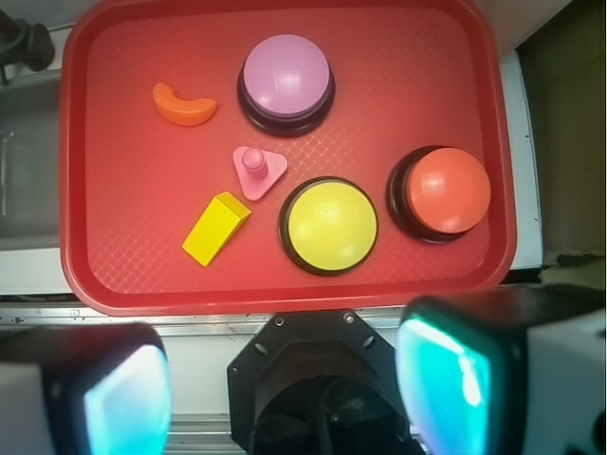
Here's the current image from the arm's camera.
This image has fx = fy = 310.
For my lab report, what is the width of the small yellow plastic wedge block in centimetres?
3.1
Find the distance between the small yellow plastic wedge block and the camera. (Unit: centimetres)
26.2
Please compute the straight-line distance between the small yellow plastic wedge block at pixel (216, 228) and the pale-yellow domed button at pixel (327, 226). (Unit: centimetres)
9.2
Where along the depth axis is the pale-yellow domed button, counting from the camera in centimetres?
24.4
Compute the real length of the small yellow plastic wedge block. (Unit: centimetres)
6.3
